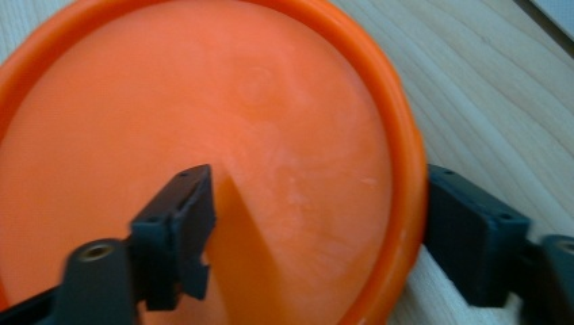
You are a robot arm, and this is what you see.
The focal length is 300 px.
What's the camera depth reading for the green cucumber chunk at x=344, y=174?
not visible
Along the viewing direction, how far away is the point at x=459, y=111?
4.5 inches
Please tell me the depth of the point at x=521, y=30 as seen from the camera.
4.9 inches
